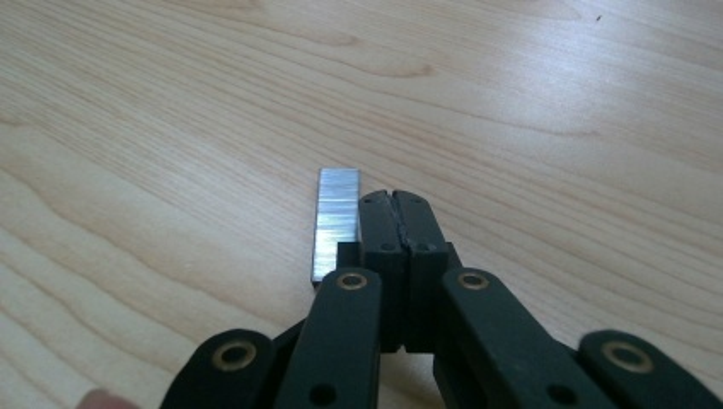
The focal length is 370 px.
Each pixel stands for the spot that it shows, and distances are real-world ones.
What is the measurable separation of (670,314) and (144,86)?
191 millimetres

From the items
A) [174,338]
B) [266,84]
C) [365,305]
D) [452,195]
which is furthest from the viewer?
[266,84]

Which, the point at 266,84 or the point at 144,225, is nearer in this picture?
the point at 144,225

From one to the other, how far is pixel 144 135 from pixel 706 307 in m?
0.186

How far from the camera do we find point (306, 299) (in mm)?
105

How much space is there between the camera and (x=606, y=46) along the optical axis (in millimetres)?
153

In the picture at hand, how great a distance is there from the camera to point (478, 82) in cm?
14.3

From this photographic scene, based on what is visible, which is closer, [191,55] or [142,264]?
[142,264]

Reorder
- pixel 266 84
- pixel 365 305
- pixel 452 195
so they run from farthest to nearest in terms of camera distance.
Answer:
pixel 266 84 > pixel 452 195 > pixel 365 305

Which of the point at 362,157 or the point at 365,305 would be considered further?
the point at 362,157

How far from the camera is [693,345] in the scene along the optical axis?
101 mm

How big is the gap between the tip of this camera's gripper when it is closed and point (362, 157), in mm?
28

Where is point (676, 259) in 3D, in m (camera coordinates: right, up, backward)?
(0.096, -0.017, -0.112)

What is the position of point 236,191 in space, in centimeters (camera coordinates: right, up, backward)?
(-4.1, 0.4, -12.1)

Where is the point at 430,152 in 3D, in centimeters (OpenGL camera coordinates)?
(2.4, 1.8, -12.8)

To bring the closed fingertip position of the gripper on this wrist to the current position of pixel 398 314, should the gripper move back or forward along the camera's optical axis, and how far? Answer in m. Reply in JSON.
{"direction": "back", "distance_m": 0.032}

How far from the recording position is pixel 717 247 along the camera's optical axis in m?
0.114

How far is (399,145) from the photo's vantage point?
130mm

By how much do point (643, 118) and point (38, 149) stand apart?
8.55 inches

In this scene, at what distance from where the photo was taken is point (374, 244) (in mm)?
80

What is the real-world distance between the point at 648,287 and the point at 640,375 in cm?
7.2

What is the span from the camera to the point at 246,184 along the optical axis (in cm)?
12.2

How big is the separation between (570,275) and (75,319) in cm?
14.2

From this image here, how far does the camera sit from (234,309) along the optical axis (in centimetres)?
10.4

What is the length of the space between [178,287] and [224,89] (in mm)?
75

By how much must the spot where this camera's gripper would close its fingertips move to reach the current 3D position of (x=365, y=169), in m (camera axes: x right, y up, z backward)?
(-0.007, 0.018, -0.013)

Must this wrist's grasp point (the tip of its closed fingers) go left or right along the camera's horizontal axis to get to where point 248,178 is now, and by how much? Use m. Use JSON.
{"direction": "left", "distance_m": 0.046}
